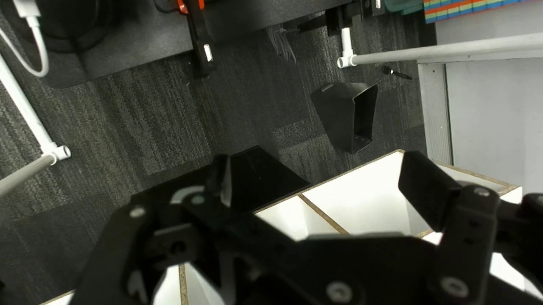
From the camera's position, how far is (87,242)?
1100mm

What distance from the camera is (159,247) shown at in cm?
10.1

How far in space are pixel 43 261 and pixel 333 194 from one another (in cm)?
102.3

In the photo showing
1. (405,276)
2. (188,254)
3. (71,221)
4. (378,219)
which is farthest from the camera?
(71,221)

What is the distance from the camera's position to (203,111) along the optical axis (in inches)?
44.27

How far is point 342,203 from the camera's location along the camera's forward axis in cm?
76.5

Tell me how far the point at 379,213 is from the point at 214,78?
71.4 centimetres

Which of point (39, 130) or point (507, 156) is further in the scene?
point (507, 156)

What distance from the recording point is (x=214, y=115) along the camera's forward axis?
3.739ft

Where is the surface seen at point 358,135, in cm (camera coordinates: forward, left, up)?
(126.9, -35.3, 7.7)

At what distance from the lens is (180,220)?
110 millimetres

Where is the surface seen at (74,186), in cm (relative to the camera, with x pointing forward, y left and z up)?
(104.3, 66.3, -10.9)

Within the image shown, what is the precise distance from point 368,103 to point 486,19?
0.46 m

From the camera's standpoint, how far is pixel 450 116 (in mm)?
1459

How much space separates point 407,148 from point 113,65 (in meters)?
1.40

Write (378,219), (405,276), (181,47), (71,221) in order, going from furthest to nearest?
(71,221)
(378,219)
(181,47)
(405,276)

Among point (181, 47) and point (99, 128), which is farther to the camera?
point (99, 128)

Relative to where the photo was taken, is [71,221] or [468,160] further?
[468,160]

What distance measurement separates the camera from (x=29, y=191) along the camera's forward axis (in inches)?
39.56

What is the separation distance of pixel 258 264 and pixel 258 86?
1.12 m

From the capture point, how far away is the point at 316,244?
0.264 feet

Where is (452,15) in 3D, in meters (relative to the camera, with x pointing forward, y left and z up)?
(1.038, -0.600, 0.465)

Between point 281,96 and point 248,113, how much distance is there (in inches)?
5.66
